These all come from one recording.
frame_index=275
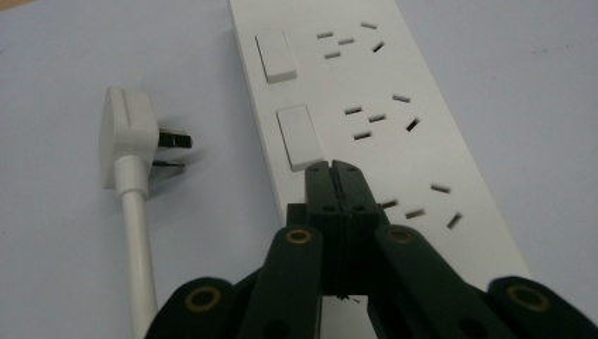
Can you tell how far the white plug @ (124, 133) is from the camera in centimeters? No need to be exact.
12
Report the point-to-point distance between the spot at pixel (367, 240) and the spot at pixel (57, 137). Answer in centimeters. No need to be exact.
17
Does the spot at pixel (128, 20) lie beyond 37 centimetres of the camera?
No
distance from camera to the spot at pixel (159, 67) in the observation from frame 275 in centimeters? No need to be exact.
17
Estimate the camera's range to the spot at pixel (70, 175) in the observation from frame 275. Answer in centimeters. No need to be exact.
15
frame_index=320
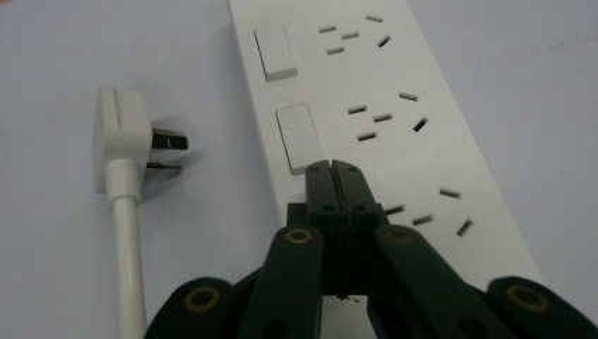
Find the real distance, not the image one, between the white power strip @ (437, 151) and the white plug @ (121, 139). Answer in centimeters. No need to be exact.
12
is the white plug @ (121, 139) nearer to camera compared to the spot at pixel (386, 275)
No
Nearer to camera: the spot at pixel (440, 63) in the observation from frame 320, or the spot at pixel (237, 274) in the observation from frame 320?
spot at pixel (237, 274) in the observation from frame 320
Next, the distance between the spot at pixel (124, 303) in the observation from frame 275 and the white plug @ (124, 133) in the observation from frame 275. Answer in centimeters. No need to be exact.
7
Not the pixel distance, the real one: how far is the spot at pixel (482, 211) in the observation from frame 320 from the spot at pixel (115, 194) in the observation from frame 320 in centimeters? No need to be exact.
13
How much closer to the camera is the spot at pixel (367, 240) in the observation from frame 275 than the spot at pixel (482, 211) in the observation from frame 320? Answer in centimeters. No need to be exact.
4
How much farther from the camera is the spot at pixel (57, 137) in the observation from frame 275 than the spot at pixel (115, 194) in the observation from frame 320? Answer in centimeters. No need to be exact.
5
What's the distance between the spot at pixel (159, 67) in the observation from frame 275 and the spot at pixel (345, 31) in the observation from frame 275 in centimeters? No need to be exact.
11
